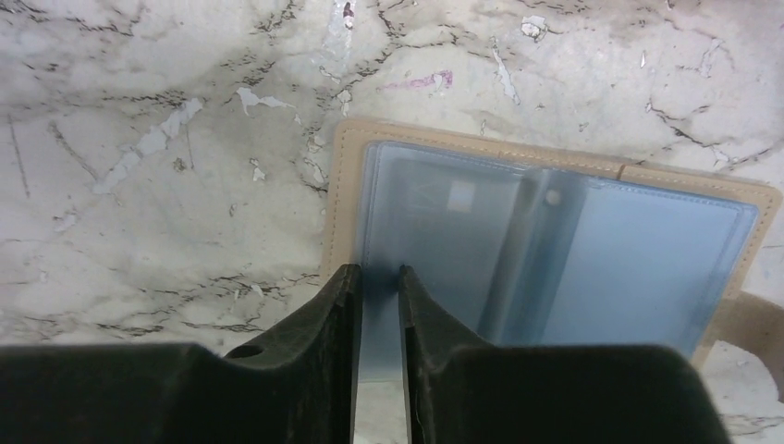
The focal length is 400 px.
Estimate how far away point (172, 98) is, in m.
0.145
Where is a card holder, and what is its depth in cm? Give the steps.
Location: (562, 256)
Opposite edges: (353, 256), (717, 304)
Span in pixels = √((717 - 353)² + (304 - 256)²) = 367 px
Real span ≈ 14.5 cm
Depth = focal length · real span / span in pixels = 400 · 14.5 / 367 = 15.8 cm
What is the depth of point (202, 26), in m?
0.136
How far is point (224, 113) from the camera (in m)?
0.145
